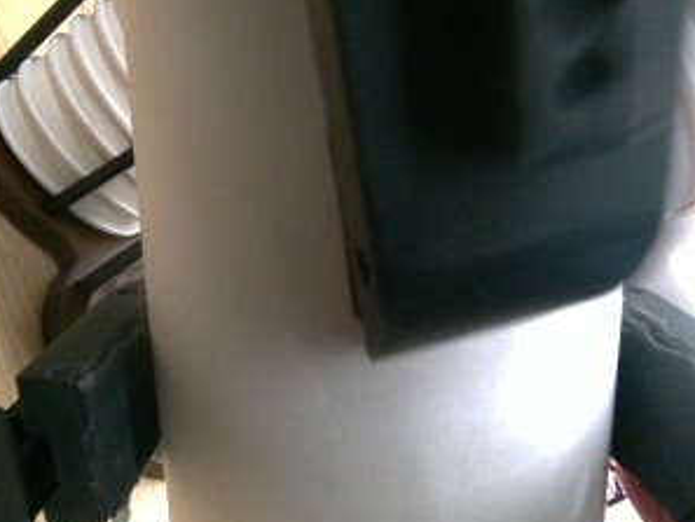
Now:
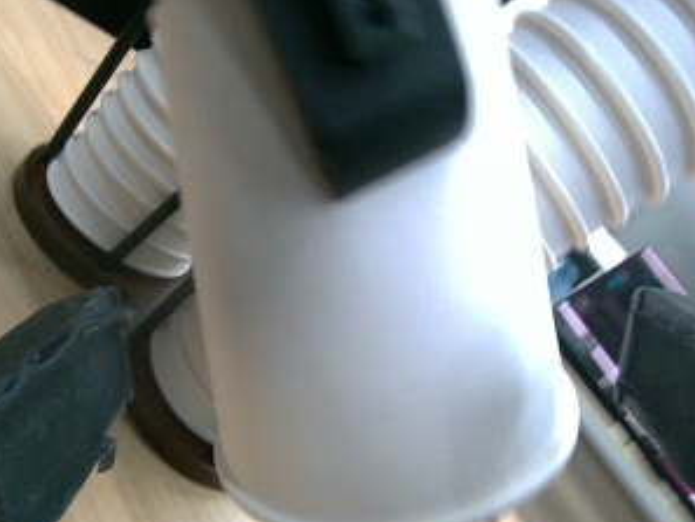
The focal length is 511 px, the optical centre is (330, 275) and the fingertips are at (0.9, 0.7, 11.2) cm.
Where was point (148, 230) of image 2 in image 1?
[103, 178]
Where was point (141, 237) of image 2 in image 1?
[94, 185]
